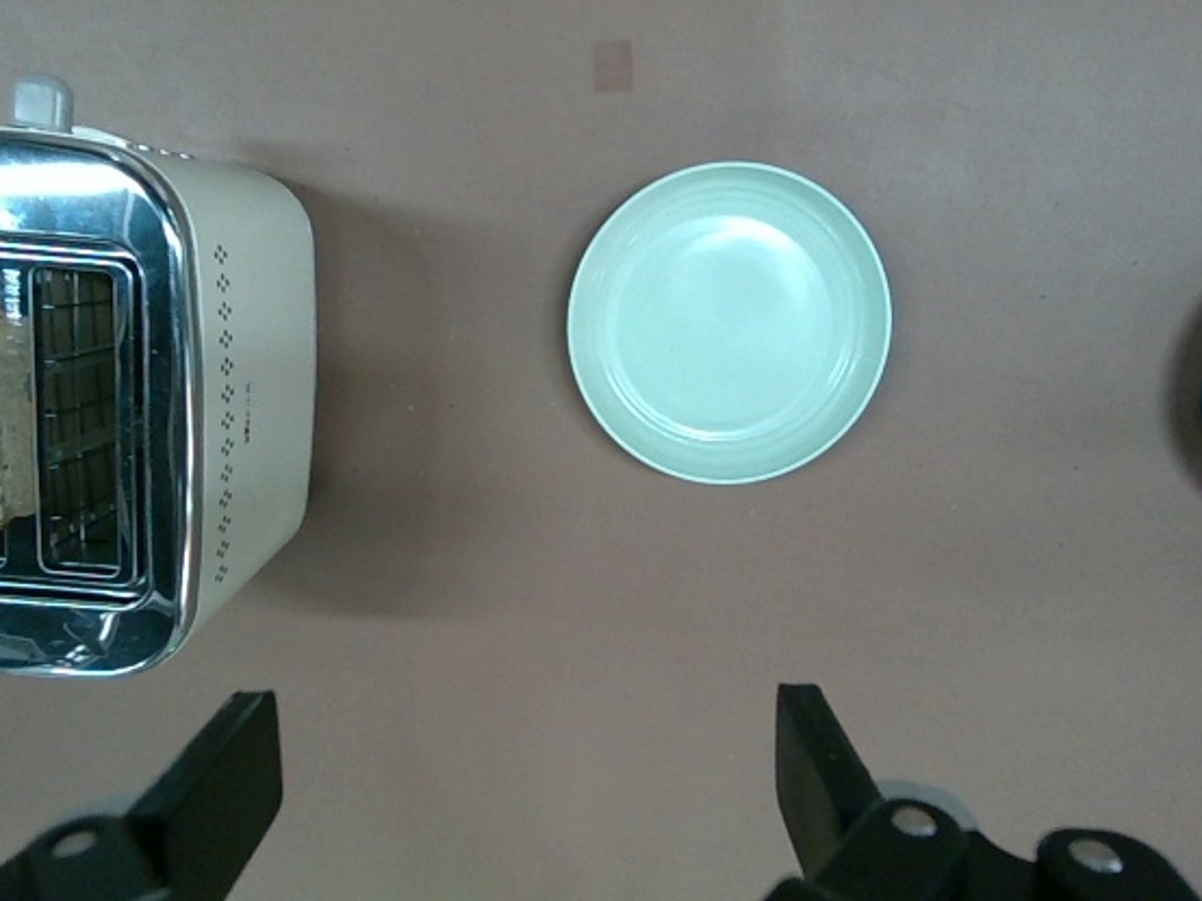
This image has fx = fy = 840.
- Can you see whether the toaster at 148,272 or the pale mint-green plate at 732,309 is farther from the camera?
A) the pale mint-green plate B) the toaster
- A
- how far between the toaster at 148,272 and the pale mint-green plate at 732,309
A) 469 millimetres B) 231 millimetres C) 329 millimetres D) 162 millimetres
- C
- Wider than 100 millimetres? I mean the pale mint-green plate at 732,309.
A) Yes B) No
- A
